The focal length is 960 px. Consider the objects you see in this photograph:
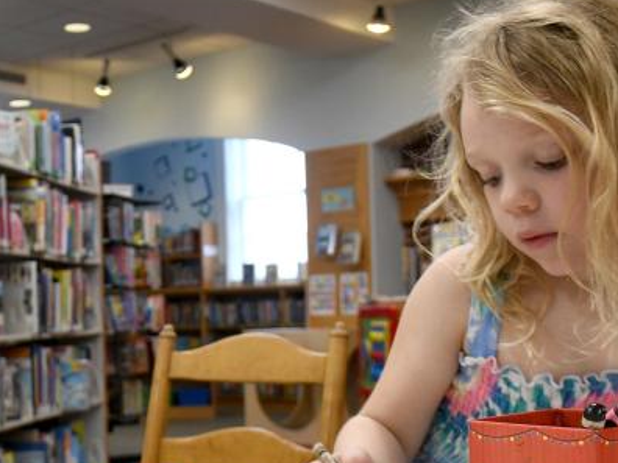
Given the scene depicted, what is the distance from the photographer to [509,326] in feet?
4.00

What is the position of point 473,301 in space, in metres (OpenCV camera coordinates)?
(0.21, 0.09, 1.25)

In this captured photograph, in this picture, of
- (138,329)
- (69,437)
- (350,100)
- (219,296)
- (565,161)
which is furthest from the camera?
(219,296)

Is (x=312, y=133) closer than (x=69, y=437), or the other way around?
(x=69, y=437)

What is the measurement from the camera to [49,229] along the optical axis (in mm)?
4689

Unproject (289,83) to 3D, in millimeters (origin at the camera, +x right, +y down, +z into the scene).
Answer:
(-173, -1211, 8053)

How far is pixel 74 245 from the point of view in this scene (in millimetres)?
4998

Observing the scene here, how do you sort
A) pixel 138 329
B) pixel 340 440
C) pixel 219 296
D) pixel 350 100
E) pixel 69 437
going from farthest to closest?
pixel 219 296
pixel 350 100
pixel 138 329
pixel 69 437
pixel 340 440

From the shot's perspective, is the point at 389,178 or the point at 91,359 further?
the point at 389,178

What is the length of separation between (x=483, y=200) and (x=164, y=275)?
9.32 meters

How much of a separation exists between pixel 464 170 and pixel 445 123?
0.22ft

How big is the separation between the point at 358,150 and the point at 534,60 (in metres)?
6.54

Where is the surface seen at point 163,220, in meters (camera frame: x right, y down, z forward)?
(-1.63, -0.12, 10.67)

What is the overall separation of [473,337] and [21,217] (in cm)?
354

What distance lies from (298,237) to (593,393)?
8.74 m

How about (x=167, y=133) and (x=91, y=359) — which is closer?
(x=91, y=359)

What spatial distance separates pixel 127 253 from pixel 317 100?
2213 mm

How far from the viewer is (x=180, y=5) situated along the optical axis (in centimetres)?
633

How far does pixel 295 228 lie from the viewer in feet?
32.5

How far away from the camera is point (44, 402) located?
4.51 m

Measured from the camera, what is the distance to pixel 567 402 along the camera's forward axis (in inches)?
45.3

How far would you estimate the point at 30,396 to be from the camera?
4.36m

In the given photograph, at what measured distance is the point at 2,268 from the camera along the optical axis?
4368mm
